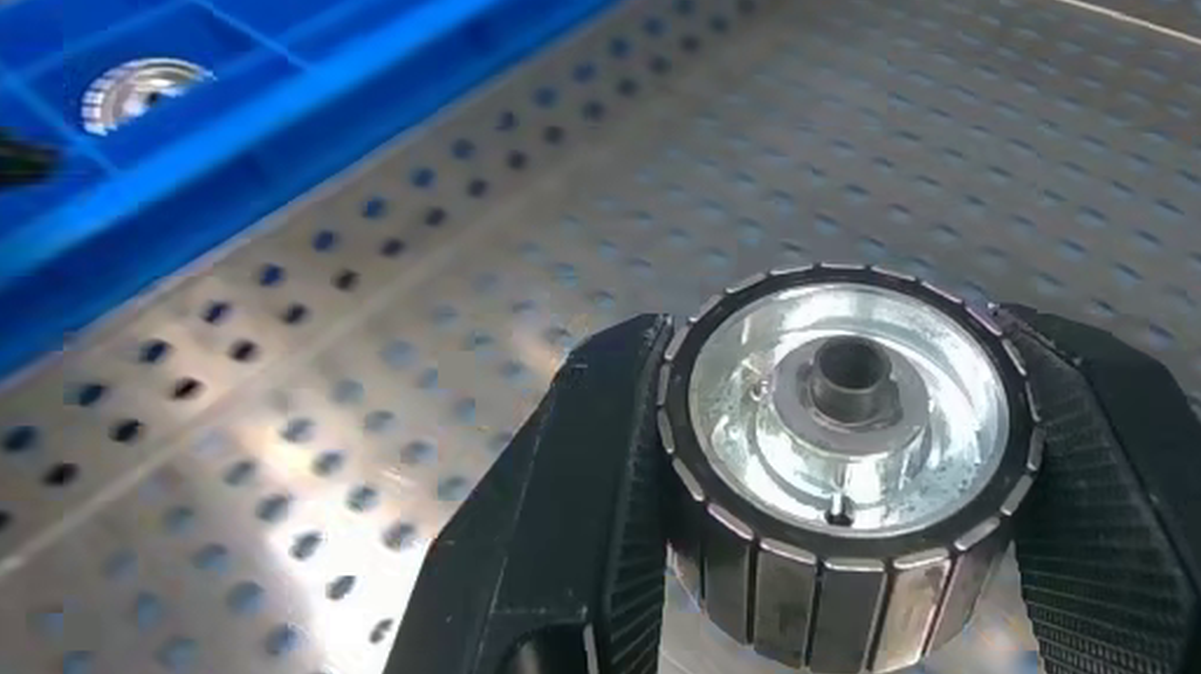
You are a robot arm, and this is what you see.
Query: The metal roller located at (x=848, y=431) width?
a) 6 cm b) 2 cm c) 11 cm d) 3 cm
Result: d)
